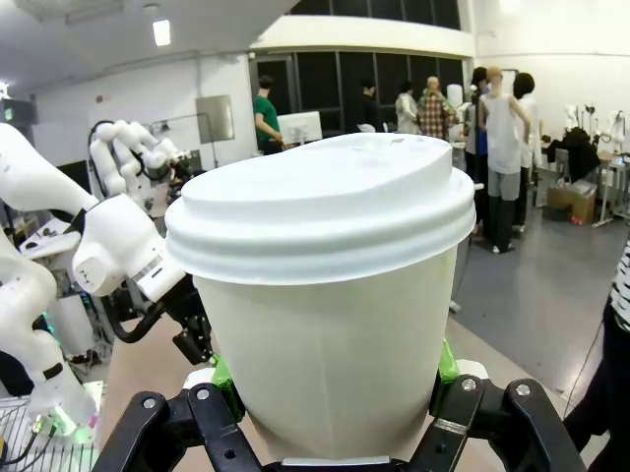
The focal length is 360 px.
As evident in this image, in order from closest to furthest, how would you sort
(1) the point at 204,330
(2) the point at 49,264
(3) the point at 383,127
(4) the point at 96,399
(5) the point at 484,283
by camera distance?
(1) the point at 204,330 → (4) the point at 96,399 → (2) the point at 49,264 → (5) the point at 484,283 → (3) the point at 383,127

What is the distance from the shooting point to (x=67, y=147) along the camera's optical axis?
15.664 feet

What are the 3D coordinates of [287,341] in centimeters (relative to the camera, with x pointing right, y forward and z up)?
(-0.6, 7.9, -2.2)

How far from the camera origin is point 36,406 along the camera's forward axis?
2.038 feet

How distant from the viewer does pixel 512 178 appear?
271.3 centimetres

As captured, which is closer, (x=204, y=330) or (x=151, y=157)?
(x=204, y=330)

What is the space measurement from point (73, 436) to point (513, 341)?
215.7 cm

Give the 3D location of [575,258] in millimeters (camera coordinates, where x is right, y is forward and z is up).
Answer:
(2405, 2707, -125)

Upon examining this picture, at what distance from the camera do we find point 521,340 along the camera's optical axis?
1856mm

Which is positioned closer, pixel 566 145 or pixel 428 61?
pixel 566 145

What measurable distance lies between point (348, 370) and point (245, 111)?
6.296 meters

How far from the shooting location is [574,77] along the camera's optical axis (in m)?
4.122

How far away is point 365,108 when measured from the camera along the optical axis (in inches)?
173.35

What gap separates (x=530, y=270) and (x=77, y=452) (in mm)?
3099

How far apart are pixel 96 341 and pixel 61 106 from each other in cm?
466.8

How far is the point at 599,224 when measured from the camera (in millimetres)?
3355

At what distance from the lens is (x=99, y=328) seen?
227.2 cm

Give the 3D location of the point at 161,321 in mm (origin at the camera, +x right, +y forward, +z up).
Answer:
(-413, 891, -206)

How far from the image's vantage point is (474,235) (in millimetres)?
3393

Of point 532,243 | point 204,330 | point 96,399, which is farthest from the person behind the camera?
point 532,243

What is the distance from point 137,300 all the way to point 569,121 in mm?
5471

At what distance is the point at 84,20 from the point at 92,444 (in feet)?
10.543

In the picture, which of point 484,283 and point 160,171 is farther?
point 484,283
